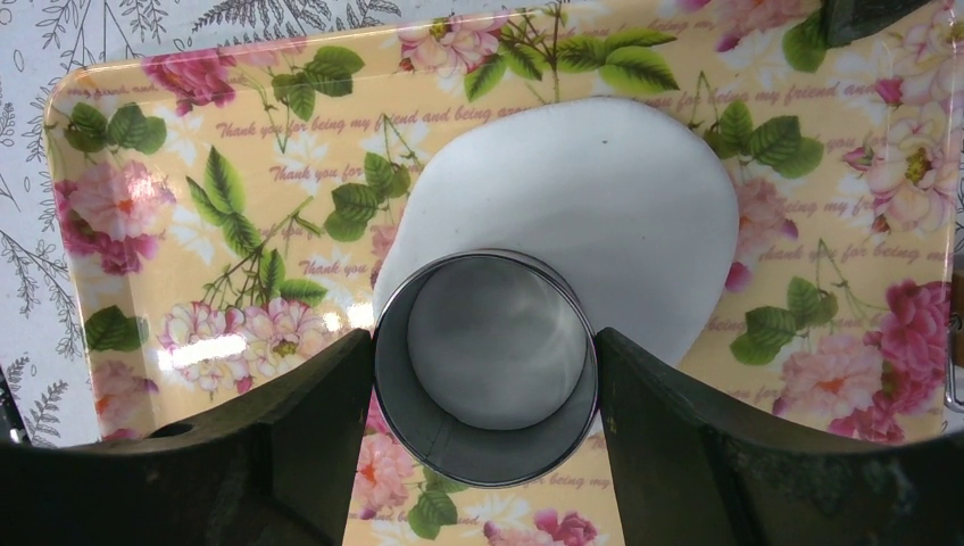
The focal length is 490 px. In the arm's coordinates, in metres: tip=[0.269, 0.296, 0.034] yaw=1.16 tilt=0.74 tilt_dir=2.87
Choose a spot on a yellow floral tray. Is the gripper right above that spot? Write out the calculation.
Yellow floral tray: pixel (136, 148)
Spot straight below the gripper: (491, 324)
Error right in the image: about -0.138 m
Error up in the image: about 0.063 m
Image right, in the arm's axes = (cos(yaw), sin(yaw)) = (cos(1.16), sin(1.16)) = (0.399, 0.917)
Image up, in the arm's axes = (-sin(yaw), cos(yaw)) = (-0.917, 0.399)
Move = error right * image right + error up * image up = -0.138 * (0.399, 0.917) + 0.063 * (-0.917, 0.399) = (-0.113, -0.101) m
Goal = tip + move = (0.269, 0.296) + (-0.113, -0.101) = (0.156, 0.195) m
Distance to move = sqrt((-0.113)^2 + (-0.101)^2) = 0.152 m
Lined up (within 0.02 m)? 0.152 >= 0.02, so no
